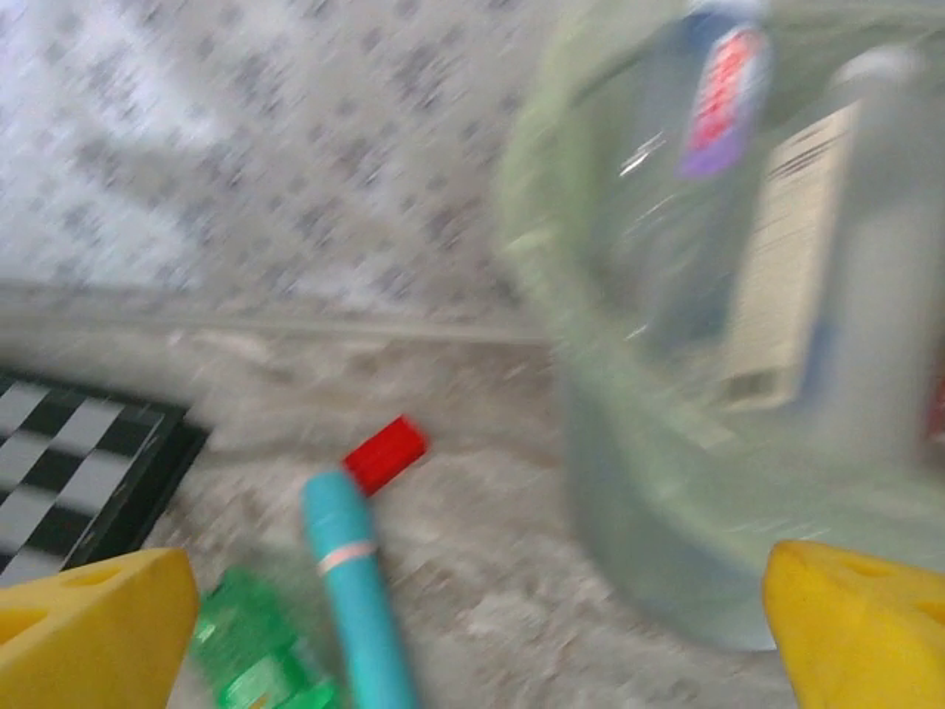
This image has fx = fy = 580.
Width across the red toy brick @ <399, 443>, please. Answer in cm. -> 3.5 centimetres, roughly.
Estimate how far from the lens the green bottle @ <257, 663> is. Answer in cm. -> 33.0 centimetres.
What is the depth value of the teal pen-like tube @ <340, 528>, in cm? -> Looks like 39.5 centimetres.
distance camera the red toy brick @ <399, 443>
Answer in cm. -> Depth: 45.4 centimetres.
